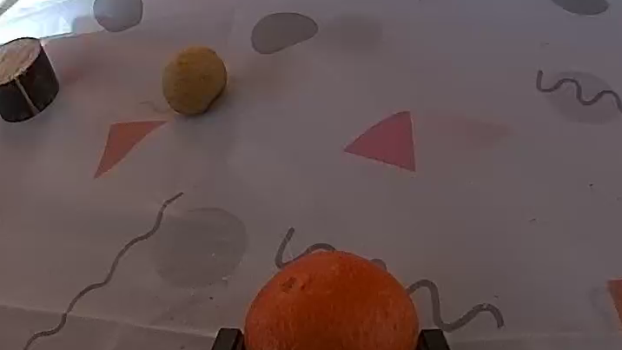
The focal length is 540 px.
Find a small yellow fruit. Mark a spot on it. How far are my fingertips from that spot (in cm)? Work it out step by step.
Where the fingertips would meet: pixel (333, 347), depth: about 12.9 cm
Small yellow fruit: pixel (193, 78), depth: about 19.7 cm
Forward = object depth - fingertip depth = 19.7 - 12.9 = 6.8 cm
Right of the fingertips: about -5.3 cm
Down from the fingertips: about -8.3 cm
Distance = sqrt(forward^2 + right^2 + down^2) = sqrt(6.8^2 + (-5.3)^2 + (-8.3)^2) = 12.0 cm
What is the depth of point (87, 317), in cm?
14.6
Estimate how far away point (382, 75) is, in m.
0.202
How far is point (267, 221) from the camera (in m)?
0.163
